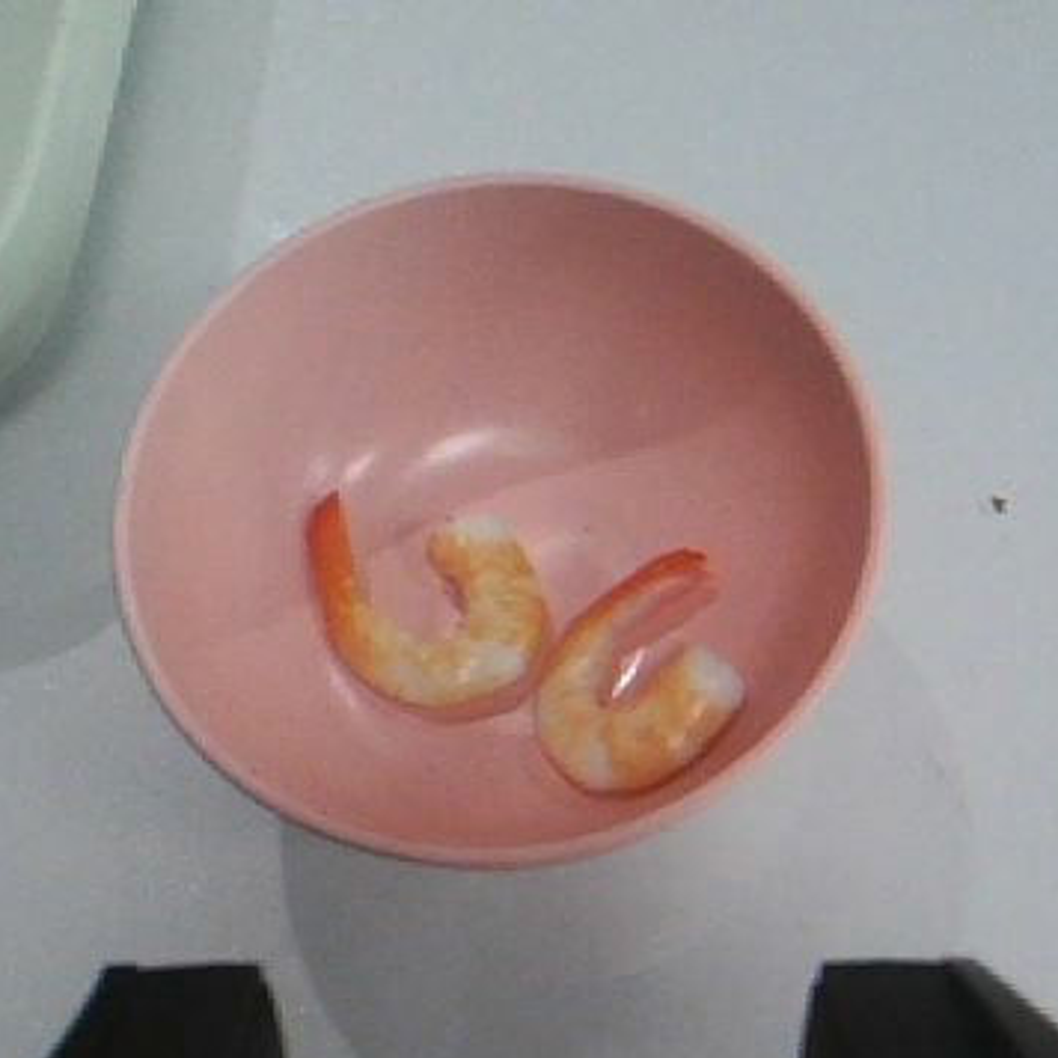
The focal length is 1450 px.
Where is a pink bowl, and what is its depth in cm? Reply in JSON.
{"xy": [554, 355], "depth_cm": 30.8}
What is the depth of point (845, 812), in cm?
29.1
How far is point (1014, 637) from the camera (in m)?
0.302
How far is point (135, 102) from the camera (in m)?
0.374
